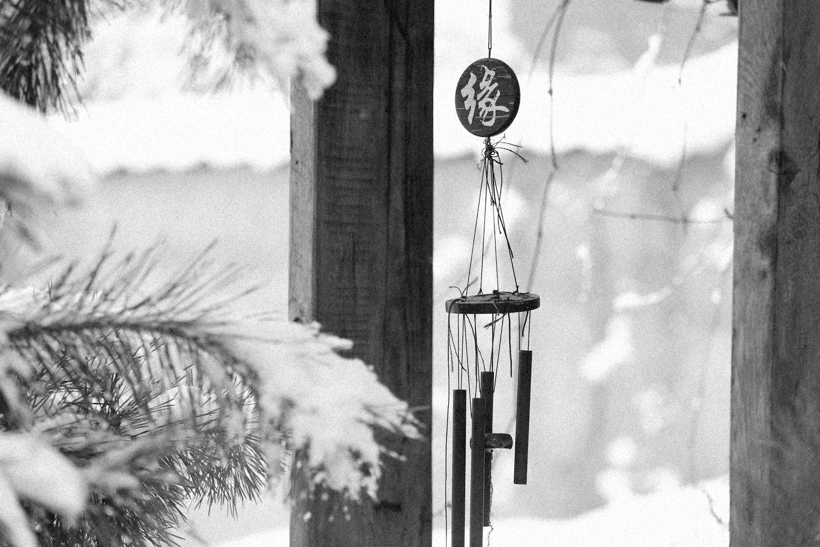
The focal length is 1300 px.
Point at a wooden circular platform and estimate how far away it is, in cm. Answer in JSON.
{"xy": [493, 304], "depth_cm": 108.3}
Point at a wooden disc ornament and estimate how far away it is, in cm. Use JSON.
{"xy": [487, 97], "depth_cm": 118.6}
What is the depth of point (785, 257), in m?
1.11
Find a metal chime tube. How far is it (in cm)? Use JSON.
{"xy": [487, 428], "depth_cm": 117.5}
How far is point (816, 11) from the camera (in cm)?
109.9
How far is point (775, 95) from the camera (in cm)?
110.3
